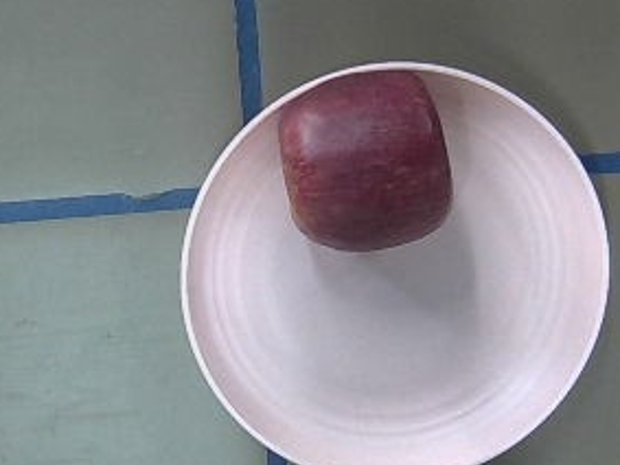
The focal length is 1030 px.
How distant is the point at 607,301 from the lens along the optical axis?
50.5 centimetres

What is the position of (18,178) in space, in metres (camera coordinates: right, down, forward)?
(-0.137, -0.025, 0.479)

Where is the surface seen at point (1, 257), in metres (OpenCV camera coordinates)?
(-0.148, 0.012, 0.484)

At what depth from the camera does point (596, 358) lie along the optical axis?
50.9 cm

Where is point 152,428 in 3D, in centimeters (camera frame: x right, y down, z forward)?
(-7.8, 9.7, 50.2)

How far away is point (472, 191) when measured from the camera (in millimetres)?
487

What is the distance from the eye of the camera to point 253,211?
476mm

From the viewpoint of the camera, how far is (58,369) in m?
0.49

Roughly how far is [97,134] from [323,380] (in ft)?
0.52

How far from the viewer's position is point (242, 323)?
48.5 cm

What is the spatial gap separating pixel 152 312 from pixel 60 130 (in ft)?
0.32

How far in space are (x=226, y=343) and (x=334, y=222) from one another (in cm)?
9.9

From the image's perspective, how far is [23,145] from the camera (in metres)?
0.48

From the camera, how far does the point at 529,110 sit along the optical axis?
1.510 ft

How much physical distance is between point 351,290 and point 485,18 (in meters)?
0.14

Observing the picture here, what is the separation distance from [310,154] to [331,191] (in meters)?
0.02

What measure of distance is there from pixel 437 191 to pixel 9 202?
20.3cm

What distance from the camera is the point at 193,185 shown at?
1.590 feet
